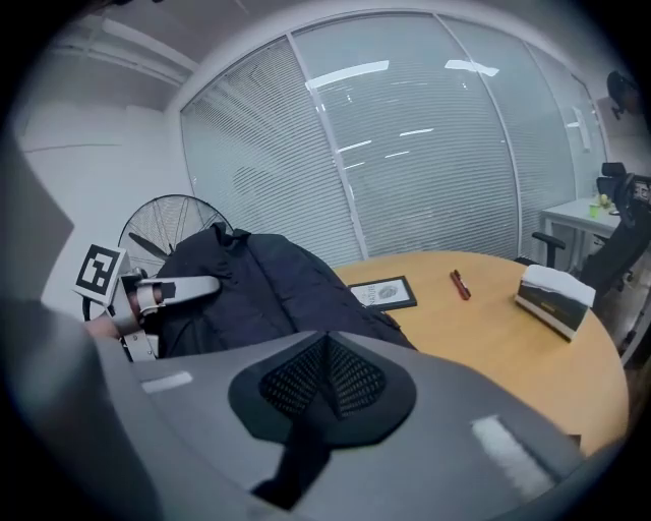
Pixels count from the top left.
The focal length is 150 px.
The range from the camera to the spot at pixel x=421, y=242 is 0.77 metres.
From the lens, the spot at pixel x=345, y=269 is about 0.75 metres away.
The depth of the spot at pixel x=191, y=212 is 0.66 metres.
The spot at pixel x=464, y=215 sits 0.68 metres from the camera.
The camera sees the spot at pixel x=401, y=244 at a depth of 0.80 metres.
